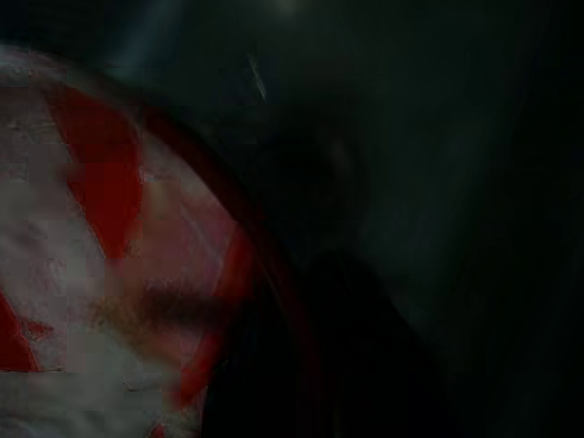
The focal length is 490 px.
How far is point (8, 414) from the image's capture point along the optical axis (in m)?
0.121

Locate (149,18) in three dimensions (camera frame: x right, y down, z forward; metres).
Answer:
(-0.110, -0.154, 0.361)

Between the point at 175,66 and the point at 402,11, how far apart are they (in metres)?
0.171

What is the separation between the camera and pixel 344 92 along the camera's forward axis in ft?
1.121

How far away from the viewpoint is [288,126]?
1.137 ft

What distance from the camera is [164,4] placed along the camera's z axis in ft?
1.198

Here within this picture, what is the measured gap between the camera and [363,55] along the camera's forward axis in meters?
0.343

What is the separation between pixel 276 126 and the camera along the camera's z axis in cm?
34.8

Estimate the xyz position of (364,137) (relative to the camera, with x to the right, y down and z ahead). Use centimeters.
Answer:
(5.0, -5.6, 33.6)

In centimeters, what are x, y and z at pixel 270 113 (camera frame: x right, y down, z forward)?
(-1.5, -7.7, 35.0)

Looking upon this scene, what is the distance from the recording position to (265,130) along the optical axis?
0.349 meters

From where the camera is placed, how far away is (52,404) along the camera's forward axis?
0.400 feet

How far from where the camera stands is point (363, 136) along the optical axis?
33.6 cm
